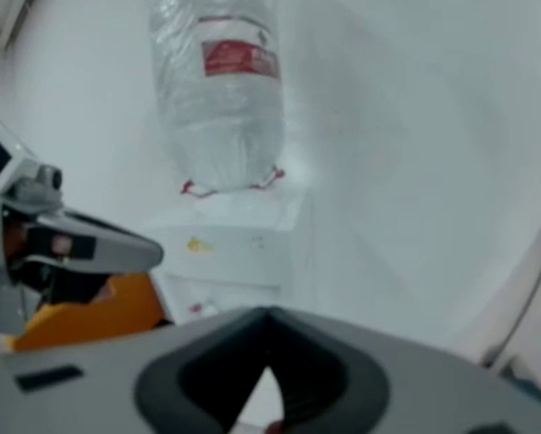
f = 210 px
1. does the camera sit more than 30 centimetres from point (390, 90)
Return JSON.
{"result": true}
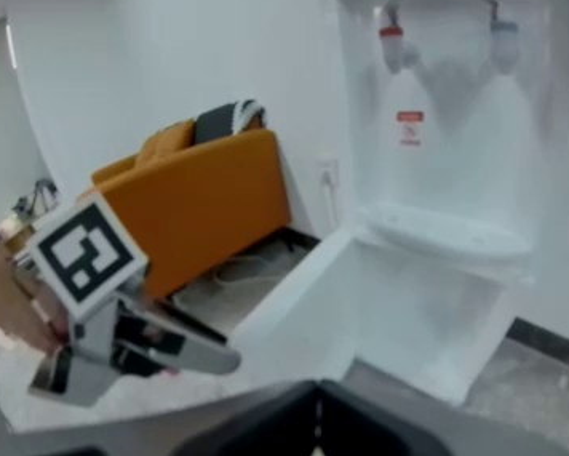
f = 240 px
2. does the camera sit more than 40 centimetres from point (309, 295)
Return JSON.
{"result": false}
